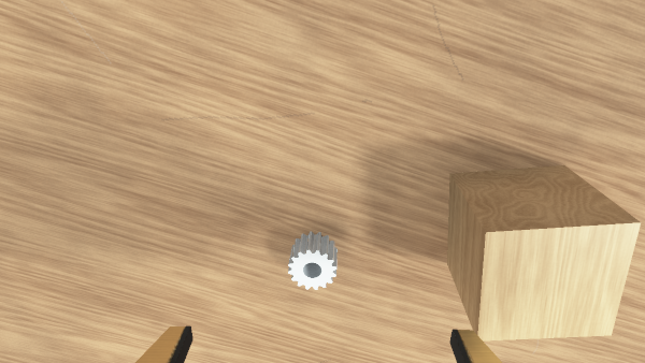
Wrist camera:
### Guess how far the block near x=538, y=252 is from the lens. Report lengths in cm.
About 12.1 cm.

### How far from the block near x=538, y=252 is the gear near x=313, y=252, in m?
I'd say 0.081 m.

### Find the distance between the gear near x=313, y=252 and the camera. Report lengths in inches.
Its depth is about 6.4 in.

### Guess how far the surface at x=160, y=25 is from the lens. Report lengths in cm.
Close to 14.1 cm.

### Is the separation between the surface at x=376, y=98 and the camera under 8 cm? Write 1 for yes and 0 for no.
0

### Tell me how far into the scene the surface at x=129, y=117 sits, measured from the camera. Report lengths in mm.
Approximately 156 mm.

